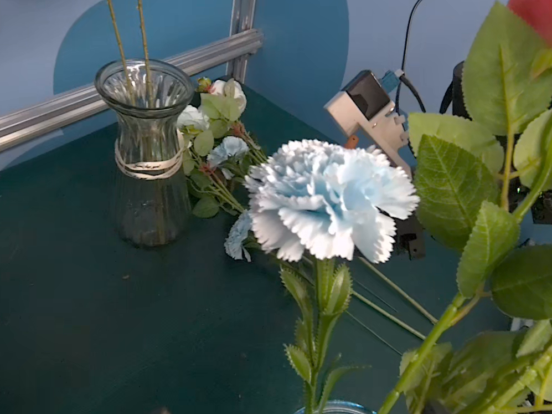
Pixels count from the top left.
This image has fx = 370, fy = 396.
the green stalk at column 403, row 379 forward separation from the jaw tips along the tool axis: 8.8 cm
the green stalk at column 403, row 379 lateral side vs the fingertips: right
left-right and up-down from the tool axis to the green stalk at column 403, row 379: right by 6.4 cm, down by 10.4 cm
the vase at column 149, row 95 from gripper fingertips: 37.3 cm
